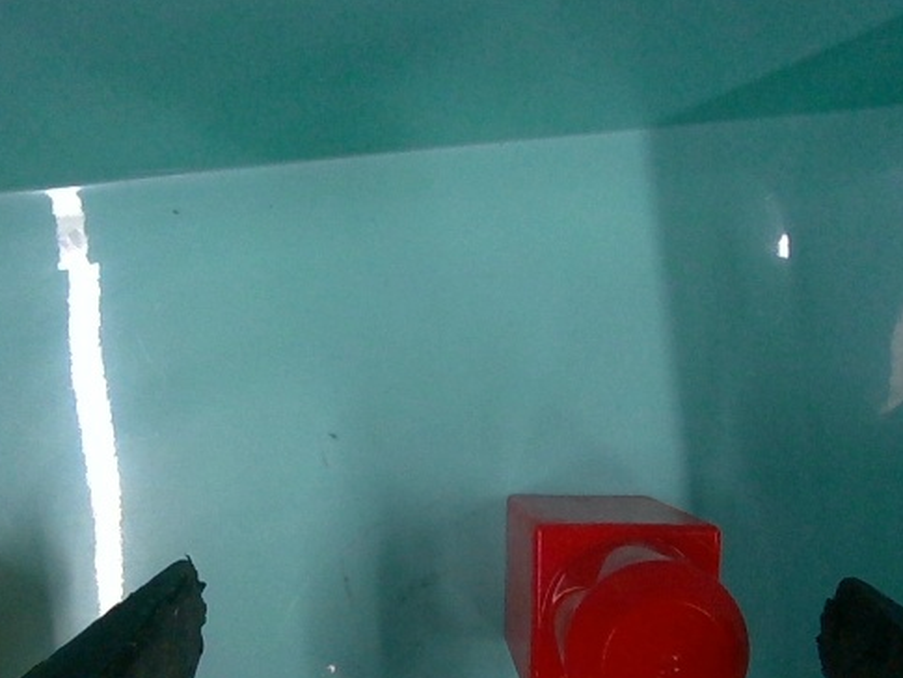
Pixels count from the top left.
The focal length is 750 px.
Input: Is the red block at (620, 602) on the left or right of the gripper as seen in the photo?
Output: right
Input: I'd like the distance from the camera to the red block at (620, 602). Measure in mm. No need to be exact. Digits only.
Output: 98
